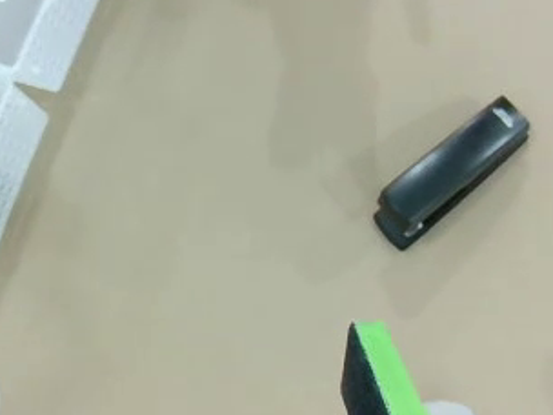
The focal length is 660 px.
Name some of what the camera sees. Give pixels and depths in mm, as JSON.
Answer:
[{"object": "stapler", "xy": [452, 173], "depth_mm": 401}]

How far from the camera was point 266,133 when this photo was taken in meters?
0.490

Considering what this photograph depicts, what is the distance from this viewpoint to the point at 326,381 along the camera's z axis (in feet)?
1.448

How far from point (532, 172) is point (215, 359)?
0.844 ft

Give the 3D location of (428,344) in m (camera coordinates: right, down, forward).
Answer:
(0.103, 0.092, 0.430)

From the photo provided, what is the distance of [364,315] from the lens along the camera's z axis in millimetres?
445

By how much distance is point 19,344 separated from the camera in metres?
0.504

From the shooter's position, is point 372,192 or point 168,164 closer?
point 372,192

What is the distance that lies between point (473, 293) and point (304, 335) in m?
0.119

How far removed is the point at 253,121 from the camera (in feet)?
1.622

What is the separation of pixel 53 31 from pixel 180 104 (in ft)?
0.404

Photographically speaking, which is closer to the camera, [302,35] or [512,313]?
[512,313]

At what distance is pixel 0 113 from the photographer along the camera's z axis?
470 mm

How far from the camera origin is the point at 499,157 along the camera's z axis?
1.346 ft

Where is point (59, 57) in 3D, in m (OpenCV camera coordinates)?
(-0.182, -0.127, 0.526)

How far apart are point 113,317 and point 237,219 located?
121 mm

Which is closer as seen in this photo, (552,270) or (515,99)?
(552,270)

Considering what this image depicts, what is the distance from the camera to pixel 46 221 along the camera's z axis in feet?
1.706
